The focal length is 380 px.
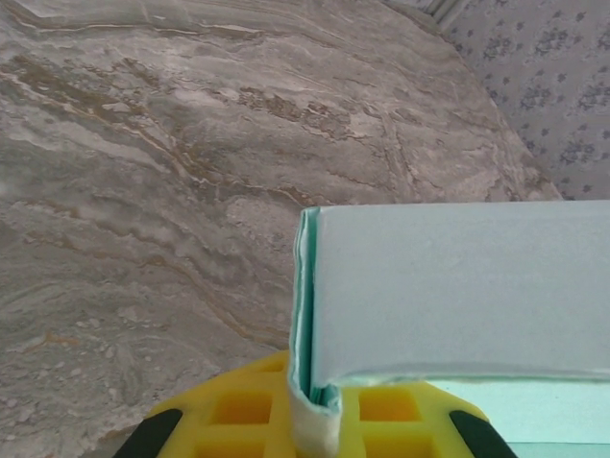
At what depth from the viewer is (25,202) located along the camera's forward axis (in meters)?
0.200

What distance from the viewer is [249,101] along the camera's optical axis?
32.3cm

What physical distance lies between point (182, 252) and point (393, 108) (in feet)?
1.039

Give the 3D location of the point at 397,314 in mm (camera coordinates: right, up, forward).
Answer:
(15, -14, 60)

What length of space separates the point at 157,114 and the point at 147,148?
33mm

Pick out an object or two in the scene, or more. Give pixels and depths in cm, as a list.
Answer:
- pale aqua thin-card paper box (458, 288): 6.3 cm
- marbled grey desk (142, 144): 25.2 cm

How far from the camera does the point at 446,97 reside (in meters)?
0.531

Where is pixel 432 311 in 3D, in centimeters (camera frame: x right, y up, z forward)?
(2.1, -1.3, 6.0)

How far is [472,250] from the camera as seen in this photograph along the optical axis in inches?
2.66

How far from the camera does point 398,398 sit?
0.069 m

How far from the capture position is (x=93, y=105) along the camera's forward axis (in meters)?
0.247

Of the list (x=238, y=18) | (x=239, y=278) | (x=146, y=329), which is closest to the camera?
(x=146, y=329)

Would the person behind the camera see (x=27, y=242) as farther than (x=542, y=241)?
Yes

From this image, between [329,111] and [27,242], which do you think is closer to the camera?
[27,242]

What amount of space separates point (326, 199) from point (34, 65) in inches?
8.60

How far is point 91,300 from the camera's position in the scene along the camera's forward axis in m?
0.194

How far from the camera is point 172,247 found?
228 millimetres

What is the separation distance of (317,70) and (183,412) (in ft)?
1.288
